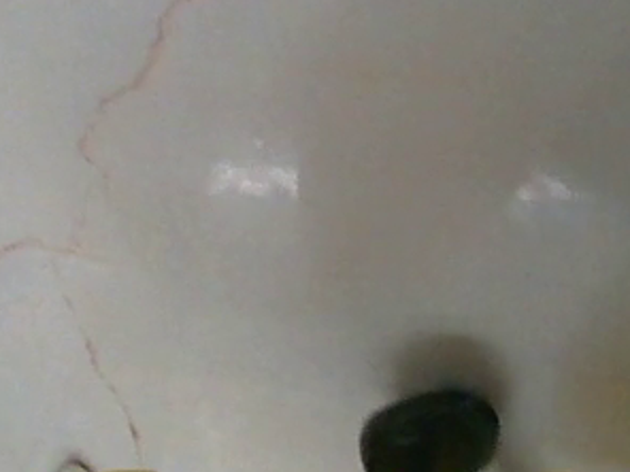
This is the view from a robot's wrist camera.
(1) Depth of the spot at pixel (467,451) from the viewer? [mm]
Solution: 95 mm
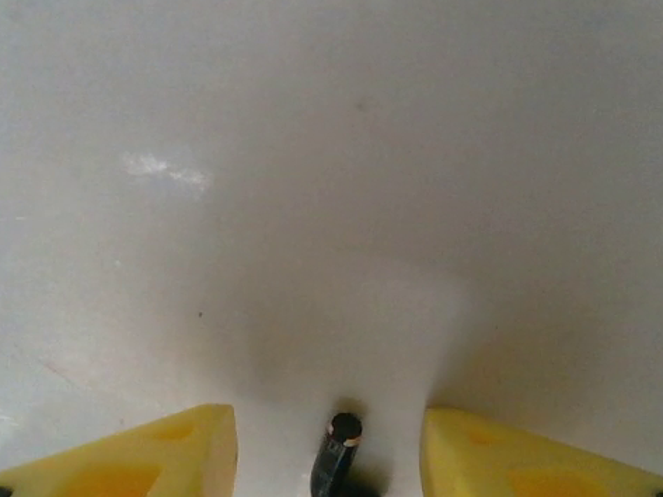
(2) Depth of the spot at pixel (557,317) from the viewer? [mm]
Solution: 74 mm
